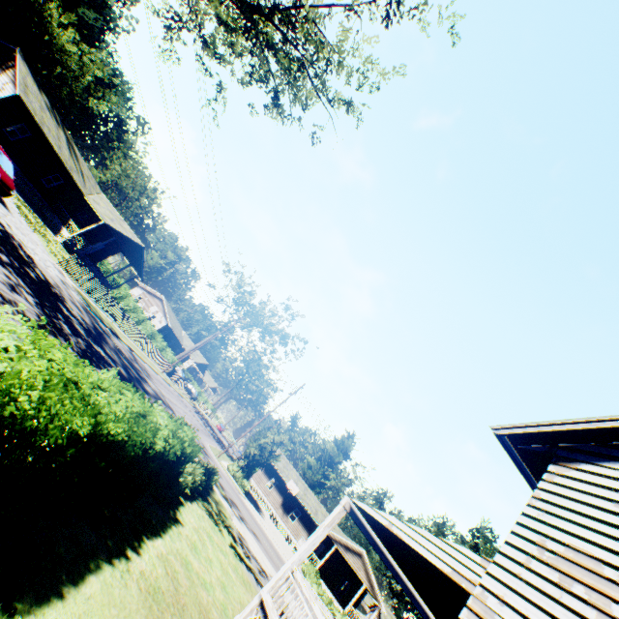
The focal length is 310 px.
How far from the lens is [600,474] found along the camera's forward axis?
20.1 ft

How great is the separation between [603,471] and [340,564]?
150ft

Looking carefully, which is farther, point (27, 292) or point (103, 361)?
point (103, 361)

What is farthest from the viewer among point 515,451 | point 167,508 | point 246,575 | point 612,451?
point 246,575

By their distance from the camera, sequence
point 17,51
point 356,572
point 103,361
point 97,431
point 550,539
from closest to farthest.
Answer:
point 97,431 → point 550,539 → point 103,361 → point 17,51 → point 356,572

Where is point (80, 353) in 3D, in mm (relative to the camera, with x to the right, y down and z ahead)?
(-8817, 1696, 11930)

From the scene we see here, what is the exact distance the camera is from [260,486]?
142 feet

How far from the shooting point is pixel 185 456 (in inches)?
312

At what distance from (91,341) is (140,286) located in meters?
50.6

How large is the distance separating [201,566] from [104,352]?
11.5 metres

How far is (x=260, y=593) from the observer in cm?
880

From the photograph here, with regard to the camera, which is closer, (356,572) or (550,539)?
(550,539)

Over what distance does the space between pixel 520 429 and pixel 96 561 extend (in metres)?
9.08

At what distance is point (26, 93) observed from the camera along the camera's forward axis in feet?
82.3

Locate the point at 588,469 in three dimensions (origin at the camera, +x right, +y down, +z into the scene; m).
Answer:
(5.72, 3.28, 6.34)

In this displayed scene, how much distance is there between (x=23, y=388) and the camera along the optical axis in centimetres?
267

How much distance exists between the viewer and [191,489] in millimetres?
12516

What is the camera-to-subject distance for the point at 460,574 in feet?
19.9

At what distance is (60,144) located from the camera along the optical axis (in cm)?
2947

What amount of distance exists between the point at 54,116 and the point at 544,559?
44.6 m

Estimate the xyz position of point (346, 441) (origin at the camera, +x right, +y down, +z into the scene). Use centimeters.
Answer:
(697, 2471, 5794)

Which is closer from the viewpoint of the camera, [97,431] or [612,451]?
[97,431]

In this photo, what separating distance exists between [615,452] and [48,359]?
9.94m
